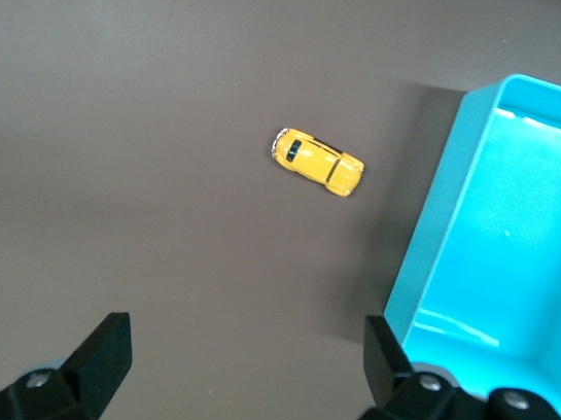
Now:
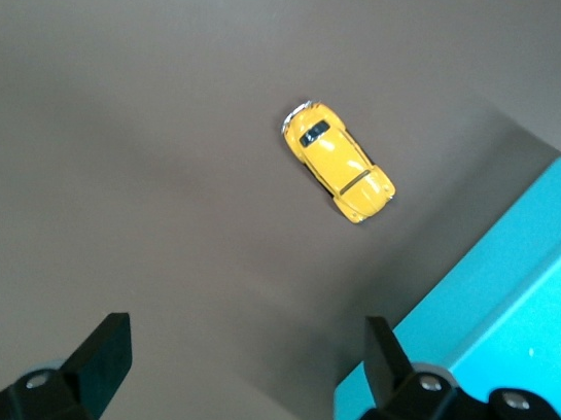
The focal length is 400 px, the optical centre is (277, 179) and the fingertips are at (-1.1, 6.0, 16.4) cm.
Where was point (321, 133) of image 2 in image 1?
[298, 147]
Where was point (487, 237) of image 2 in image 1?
[440, 167]
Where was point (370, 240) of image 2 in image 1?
[362, 202]
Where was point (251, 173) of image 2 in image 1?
[264, 192]
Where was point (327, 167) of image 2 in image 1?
[312, 167]
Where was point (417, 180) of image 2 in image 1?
[375, 150]
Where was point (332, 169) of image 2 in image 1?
[316, 167]
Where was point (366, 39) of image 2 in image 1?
[301, 73]
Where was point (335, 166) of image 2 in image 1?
[316, 165]
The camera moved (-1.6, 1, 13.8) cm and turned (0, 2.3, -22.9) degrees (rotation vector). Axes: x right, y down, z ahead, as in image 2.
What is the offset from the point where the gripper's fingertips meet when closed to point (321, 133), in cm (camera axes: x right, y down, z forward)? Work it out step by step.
Same point in image 1: (298, 147)
Lens distortion: small
With the camera's turn undone = (298, 147) rotated by (0, -2.3, 22.9) degrees = (293, 155)
Parallax in x = 293 - 321 = -28 px
Pixels from centre = 293 - 277 = 16 px
Depth = (focal length * move right - pixels from centre * move ahead) / parallax = (400 * (-1.6) - 16 * 13.8) / (-28) = (-640 - 220.8) / (-28) = -860.8 / (-28) = 30.7 cm
Right of the camera = (x - centre x) * depth / focal length = (321 - 277) * 30.7 / 400 = 3.4 cm
Down from the camera = (y - centre y) * depth / focal length = (133 - 179) * 30.7 / 400 = -3.5 cm
Offset = (right, down, depth) - fingertips = (3.4, -3.5, 30.7) - (-1.1, 6.0, 16.4) = (4.5, -9.5, 14.3) cm
If I closed now, would that point be between the fingertips? no
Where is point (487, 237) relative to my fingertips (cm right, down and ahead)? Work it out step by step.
Same point in image 1: (440, 167)
Lens distortion: small
With the camera's turn undone = (440, 167) rotated by (0, -2.3, 22.9) degrees = (414, 227)
Parallax in x = 414 - 487 = -73 px
Pixels from centre = 414 - 277 = 137 px
Depth = (focal length * move right - pixels from centre * move ahead) / parallax = (400 * (-1.6) - 137 * 13.8) / (-73) = (-640 - 1890.6) / (-73) = -2530.6 / (-73) = 34.7 cm
Right of the camera ~ 18.4 cm
Down from the camera ~ 5.0 cm
Offset = (right, down, depth) - fingertips = (18.4, 5.0, 34.7) - (-1.1, 6.0, 16.4) = (19.5, -1.0, 18.3) cm
If I closed now, would that point be between the fingertips? no
